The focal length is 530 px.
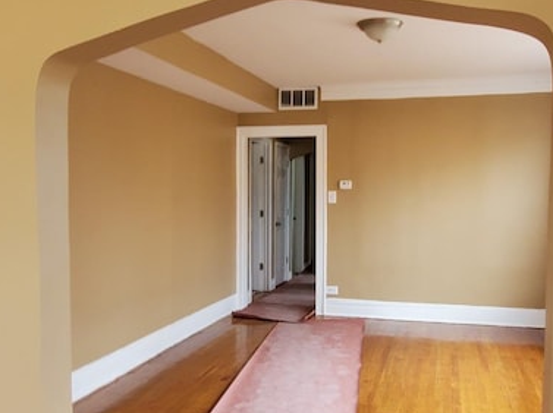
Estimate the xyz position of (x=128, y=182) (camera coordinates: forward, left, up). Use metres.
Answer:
(3.97, 1.10, 0.18)

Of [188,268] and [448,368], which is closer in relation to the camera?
[448,368]

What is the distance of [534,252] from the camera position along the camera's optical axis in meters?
5.19

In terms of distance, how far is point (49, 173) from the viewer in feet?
5.89

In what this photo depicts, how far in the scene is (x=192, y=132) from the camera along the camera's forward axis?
4957 mm

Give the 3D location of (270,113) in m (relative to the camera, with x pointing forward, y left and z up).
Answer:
(5.82, 0.06, 1.01)

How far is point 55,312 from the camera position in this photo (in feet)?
5.99

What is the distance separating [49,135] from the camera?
1.79 meters

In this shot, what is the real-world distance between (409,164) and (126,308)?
10.3 feet

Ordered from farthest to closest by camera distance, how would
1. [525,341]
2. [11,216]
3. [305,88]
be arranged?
[305,88] > [525,341] > [11,216]

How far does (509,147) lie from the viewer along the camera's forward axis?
5201mm

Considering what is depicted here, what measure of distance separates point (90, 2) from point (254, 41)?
227 cm

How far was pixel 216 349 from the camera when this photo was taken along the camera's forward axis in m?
4.56

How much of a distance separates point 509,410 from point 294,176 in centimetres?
563

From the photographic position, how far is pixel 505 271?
207 inches

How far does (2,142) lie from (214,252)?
12.5 feet

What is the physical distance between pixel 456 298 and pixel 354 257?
1132 millimetres

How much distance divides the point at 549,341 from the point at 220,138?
455 centimetres

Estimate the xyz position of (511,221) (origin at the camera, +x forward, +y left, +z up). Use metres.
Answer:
(5.25, -2.35, -0.15)

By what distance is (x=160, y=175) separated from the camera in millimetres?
4427

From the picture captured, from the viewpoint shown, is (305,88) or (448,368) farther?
(305,88)

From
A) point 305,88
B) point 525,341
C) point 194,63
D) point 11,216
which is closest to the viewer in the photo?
point 11,216

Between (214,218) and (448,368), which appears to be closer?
(448,368)
